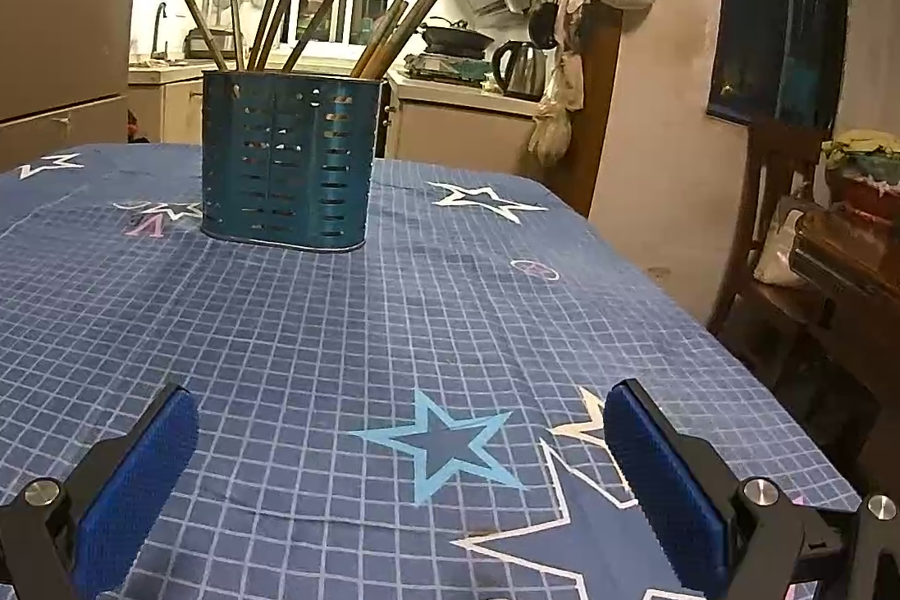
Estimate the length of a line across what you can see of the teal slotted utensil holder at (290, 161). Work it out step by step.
Physical size ≈ 14.2 cm
Opposite edges: (201, 152), (371, 168)
Size in pixels = sqrt((371 - 201)^2 + (168 - 152)^2) = 171 px
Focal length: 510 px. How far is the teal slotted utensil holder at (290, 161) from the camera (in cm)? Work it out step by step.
Depth = focal length * physical size / size in pixels = 510 * 14.2 / 171 = 42.4 cm
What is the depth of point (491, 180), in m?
0.740
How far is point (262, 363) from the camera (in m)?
0.256
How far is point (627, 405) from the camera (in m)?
0.095
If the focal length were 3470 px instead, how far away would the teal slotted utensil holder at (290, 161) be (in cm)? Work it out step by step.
Depth = focal length * physical size / size in pixels = 3470 * 14.2 / 171 = 288.2 cm
